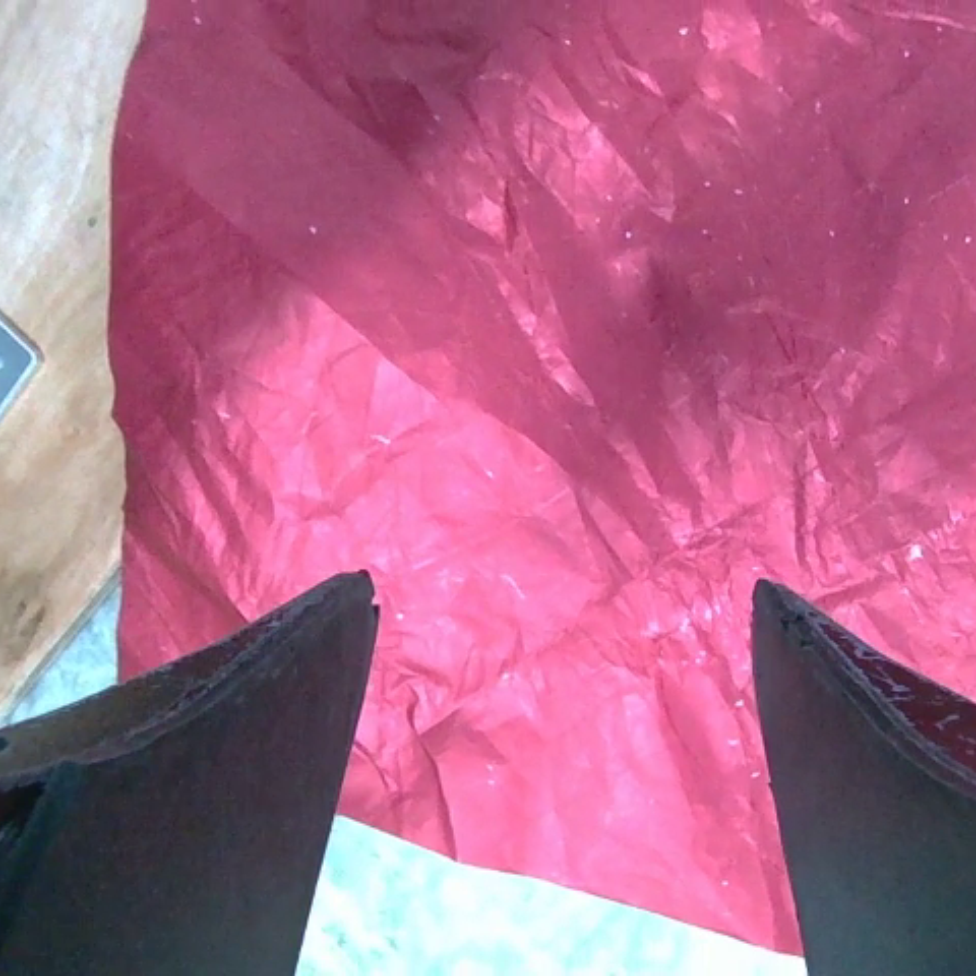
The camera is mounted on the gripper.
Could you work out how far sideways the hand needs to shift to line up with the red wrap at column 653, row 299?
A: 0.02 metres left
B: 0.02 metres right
B
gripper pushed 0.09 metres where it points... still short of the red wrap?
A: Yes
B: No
A
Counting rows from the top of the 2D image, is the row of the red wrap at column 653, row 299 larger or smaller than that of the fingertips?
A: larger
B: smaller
B
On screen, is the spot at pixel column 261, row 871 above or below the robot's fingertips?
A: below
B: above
A
